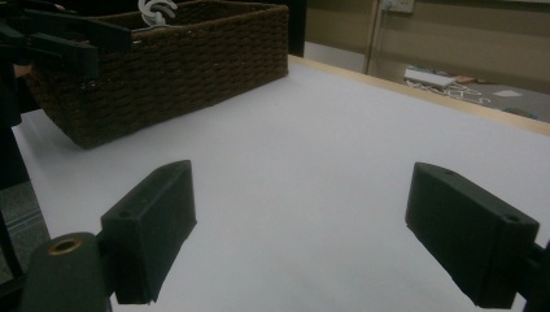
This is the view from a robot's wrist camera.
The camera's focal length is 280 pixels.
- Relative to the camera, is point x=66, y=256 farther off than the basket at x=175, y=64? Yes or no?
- No.
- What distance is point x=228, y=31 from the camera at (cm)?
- Approximately 42.7 cm.
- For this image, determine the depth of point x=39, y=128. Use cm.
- I'd say 40.5 cm.
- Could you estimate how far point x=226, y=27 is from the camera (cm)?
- Roughly 42.1 cm from the viewpoint.
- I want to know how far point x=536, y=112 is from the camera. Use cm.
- 178.5 cm, roughly.
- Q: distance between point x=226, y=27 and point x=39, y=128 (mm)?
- About 309 mm, straight-line.
